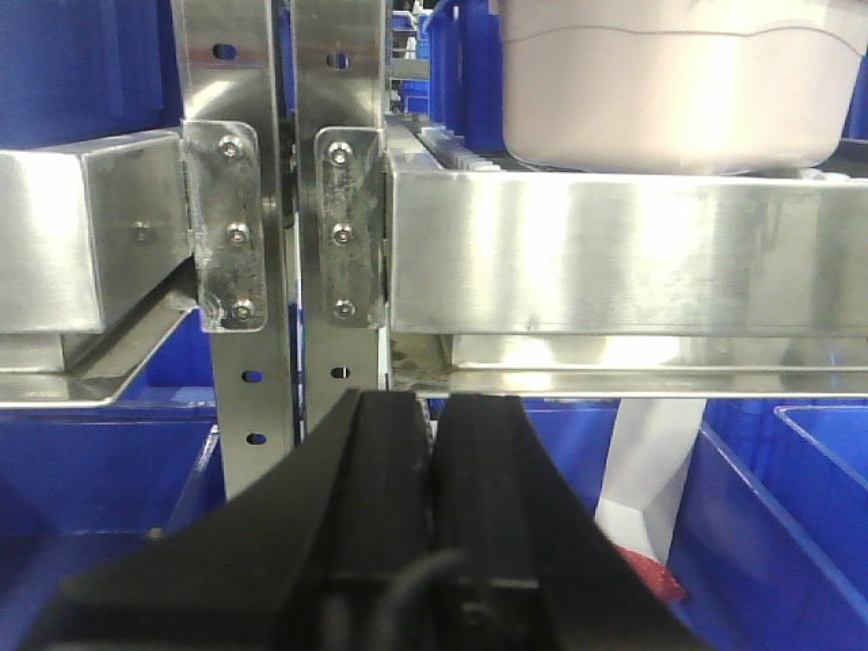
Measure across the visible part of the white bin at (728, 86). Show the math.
Real size ≈ 28.0 cm
Endpoints: (505, 86), (852, 86)
Size in pixels = 852 - 505 = 347 px
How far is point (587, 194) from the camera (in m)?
0.264
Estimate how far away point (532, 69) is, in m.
0.492
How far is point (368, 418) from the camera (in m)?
0.108
